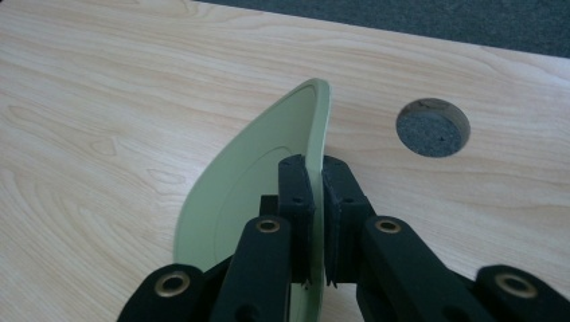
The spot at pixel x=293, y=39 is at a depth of 27.0 centimeters.
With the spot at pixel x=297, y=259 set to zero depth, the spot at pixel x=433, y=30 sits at 98.8 centimeters.
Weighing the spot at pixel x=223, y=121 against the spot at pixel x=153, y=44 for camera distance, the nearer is the spot at pixel x=223, y=121.
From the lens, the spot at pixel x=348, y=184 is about 8.9 centimeters away.
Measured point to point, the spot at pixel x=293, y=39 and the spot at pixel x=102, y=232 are 22.8 centimeters apart.
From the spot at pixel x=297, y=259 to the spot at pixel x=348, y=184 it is 2.7 centimeters.
